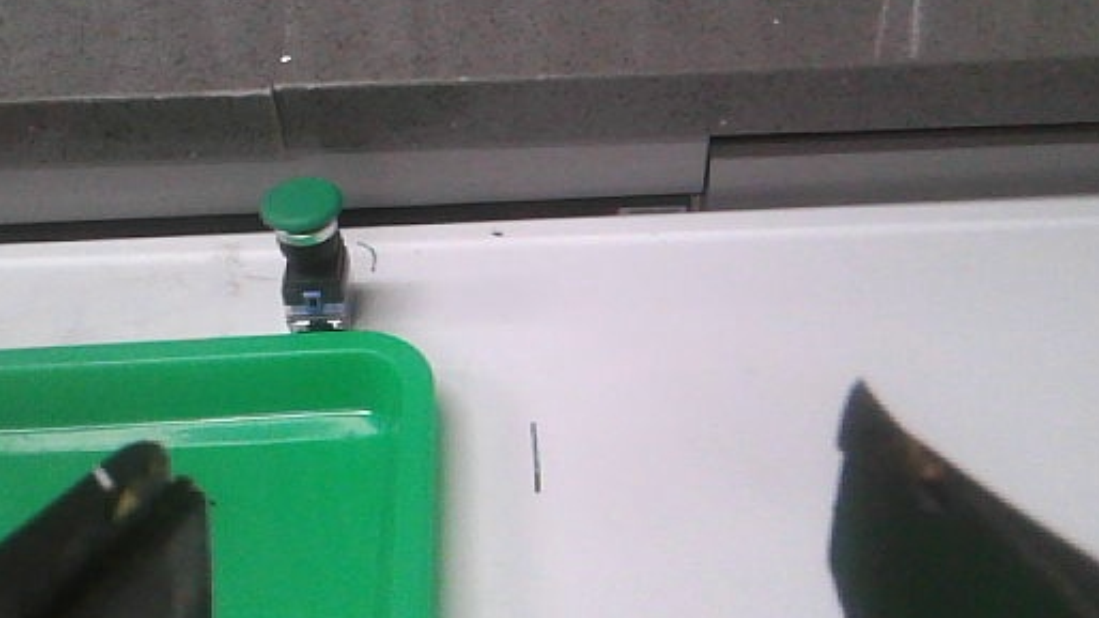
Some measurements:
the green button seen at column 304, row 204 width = 36 mm
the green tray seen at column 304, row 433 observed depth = 473 mm
